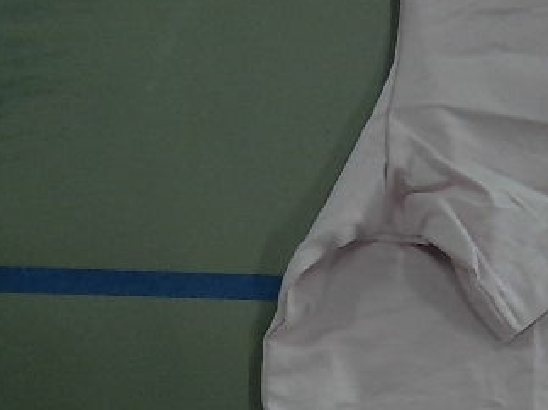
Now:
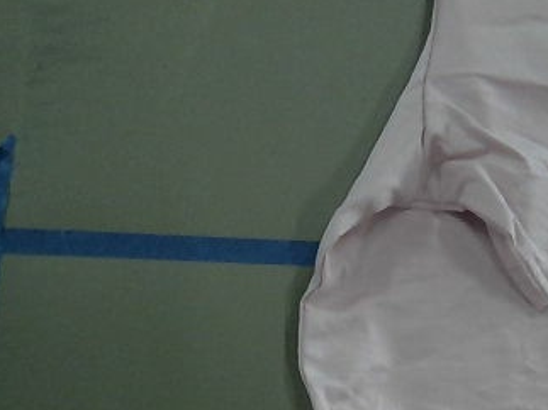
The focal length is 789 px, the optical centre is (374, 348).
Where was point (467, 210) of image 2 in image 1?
[430, 244]
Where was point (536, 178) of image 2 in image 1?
[500, 210]
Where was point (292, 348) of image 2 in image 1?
[256, 384]
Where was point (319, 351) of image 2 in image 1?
[283, 388]
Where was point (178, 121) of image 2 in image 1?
[141, 156]
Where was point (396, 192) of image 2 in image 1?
[359, 226]
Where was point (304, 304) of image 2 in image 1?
[267, 340]
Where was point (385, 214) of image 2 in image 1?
[349, 248]
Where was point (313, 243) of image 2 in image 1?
[276, 277]
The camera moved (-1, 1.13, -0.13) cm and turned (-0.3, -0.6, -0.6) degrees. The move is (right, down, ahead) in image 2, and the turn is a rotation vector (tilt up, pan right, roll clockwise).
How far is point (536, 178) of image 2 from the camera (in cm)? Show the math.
Same point in image 1: (500, 210)
Lens distortion: small
Without the rotation = (500, 210) rotated by (0.3, 0.6, 0.6) degrees = (510, 207)
Parallax in y = 207 - 178 = 29 px
Pixels from centre = 207 - 348 = -141 px
Depth = (focal length * move down - pixels from centre * move ahead) / parallax = (789 * 1.13 - (-141) * (-0.13)) / 29 = (891.57 - 18.33) / 29 = 873.24 / 29 = 30.1 cm
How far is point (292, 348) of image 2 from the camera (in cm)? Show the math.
Same point in image 1: (256, 384)
Lens distortion: small
Without the rotation = (256, 384) rotated by (0.3, 0.6, 0.6) degrees = (264, 379)
Parallax in y = 379 - 348 = 31 px
Pixels from centre = 379 - 348 = 31 px
Depth = (focal length * move down - pixels from centre * move ahead) / parallax = (789 * 1.13 - 31 * (-0.13)) / 31 = (891.57 - (-4.03)) / 31 = 895.6 / 31 = 28.9 cm
